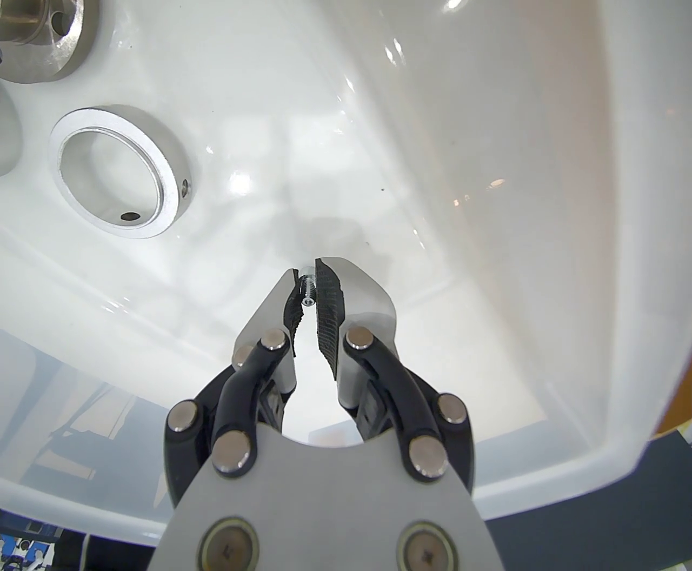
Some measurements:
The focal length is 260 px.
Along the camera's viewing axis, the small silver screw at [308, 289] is 0.125 m out.
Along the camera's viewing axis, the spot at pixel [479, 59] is 0.083 m out.
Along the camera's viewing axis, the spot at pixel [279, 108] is 0.093 m out.
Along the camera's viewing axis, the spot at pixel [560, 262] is 0.138 m out.
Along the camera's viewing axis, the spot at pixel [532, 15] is 0.075 m out.
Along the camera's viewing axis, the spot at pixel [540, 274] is 0.143 m out.
